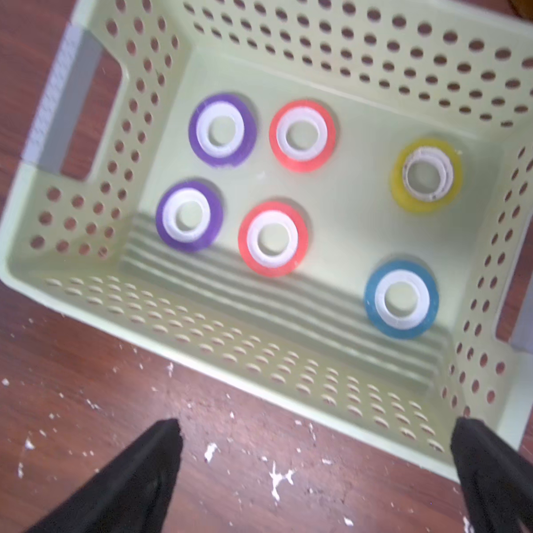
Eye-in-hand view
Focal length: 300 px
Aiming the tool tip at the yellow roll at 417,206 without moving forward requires 3 in to the right and 1 in up.
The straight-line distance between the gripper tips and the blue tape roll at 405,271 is 6 in.
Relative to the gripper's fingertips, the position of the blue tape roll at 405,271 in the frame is higher.
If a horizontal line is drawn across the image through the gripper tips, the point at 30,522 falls below it.
